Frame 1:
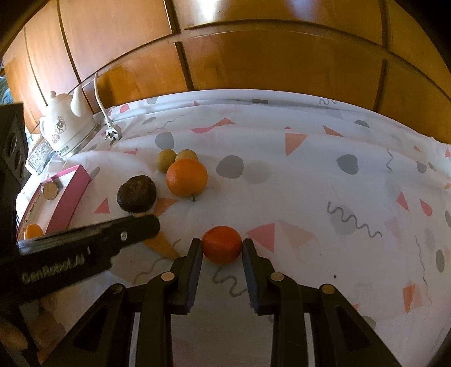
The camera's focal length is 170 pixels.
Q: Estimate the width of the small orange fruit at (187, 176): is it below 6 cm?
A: Yes
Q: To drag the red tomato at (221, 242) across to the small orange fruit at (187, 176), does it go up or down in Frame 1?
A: up
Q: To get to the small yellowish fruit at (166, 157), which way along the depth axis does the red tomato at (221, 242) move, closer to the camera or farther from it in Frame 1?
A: farther
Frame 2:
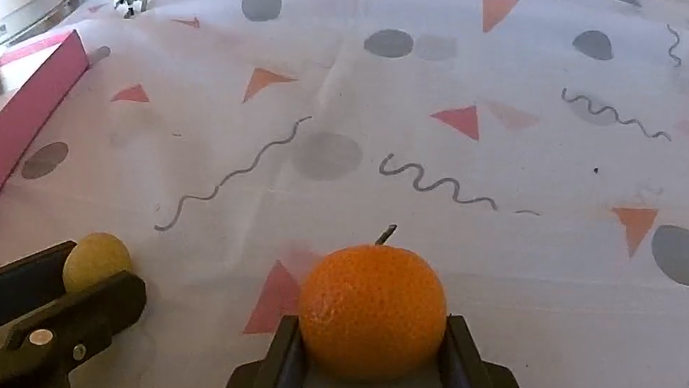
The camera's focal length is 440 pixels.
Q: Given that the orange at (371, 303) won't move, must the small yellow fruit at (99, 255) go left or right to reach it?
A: right
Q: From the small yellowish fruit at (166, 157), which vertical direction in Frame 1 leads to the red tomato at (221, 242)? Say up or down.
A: down
